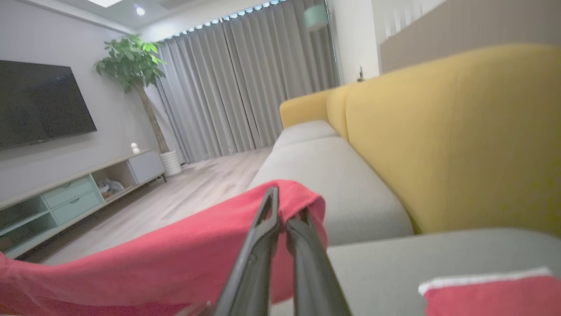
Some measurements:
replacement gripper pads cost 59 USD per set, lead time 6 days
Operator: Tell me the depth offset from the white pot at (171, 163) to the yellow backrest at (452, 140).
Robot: -2.7 meters.
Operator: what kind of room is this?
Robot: a living room
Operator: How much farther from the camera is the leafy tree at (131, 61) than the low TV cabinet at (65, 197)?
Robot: 0.8 meters.
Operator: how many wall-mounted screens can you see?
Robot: just one
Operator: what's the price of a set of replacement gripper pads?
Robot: A set of replacement gripper pads costs 59 USD.
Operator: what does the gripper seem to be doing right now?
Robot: It seems to be picking up or moving a piece of reddish-pink cloth at the sofa.
